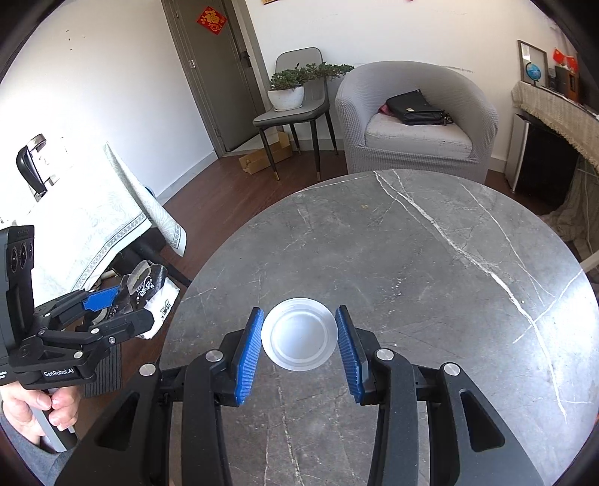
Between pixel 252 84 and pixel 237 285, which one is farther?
pixel 252 84

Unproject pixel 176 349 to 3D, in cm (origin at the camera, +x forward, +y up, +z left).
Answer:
(18.1, -9.2, 11.6)

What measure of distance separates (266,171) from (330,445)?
1.71 meters

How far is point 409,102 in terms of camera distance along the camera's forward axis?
35.83 inches

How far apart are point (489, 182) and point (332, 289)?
4.887 ft

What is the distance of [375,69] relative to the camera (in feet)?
3.02

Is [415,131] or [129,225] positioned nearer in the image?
[129,225]

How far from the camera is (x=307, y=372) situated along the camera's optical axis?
0.488 ft

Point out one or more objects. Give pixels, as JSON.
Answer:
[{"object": "clear plastic cup", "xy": [298, 333]}]

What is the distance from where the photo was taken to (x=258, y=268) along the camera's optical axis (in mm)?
230

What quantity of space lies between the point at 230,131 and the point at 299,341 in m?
2.57

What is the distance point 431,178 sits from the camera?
0.28m

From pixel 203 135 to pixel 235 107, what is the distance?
50.4 centimetres

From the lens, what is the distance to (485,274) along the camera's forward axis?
16.0 cm

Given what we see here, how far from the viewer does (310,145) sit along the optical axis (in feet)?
5.50

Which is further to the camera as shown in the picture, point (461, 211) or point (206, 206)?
point (206, 206)

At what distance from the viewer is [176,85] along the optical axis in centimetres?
147.7

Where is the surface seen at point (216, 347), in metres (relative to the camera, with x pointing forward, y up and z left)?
(0.177, -0.082, 0.071)
